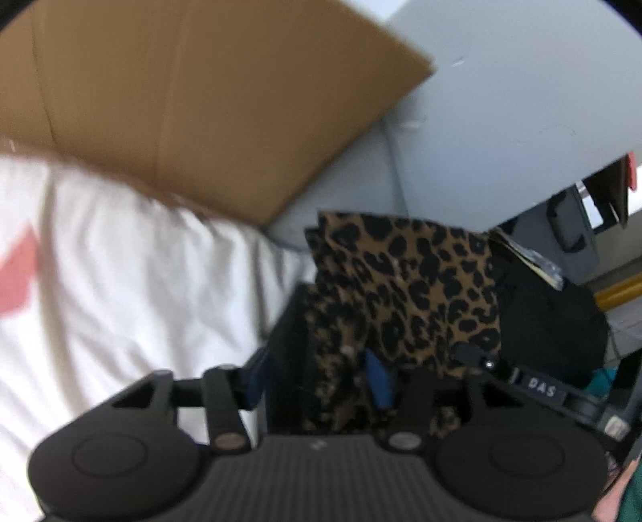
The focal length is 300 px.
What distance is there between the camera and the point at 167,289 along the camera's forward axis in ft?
0.687

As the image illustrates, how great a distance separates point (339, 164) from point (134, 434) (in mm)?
262

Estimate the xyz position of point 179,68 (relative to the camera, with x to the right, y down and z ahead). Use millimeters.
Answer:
(-85, -135, 138)

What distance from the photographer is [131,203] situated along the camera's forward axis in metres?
0.215

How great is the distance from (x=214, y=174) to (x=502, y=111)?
9.69 inches

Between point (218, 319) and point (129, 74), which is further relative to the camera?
point (218, 319)

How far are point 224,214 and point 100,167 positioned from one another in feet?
0.439

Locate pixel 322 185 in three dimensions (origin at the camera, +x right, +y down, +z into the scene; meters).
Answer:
(0.007, -0.097, 0.287)

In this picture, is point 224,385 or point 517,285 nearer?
point 224,385

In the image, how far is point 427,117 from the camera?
206 mm

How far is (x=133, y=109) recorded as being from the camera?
6.46 inches

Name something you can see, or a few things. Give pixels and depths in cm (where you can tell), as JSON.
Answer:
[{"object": "folded leopard-print garment", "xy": [409, 281]}, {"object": "cardboard box", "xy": [181, 100], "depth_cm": 16.1}]

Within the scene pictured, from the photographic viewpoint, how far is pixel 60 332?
152 mm

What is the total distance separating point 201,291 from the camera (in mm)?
224

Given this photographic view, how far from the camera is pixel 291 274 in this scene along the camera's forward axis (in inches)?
10.38

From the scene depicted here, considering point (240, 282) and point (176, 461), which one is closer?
point (176, 461)

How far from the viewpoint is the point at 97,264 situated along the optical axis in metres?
0.185

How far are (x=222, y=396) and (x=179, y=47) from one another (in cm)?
18.7
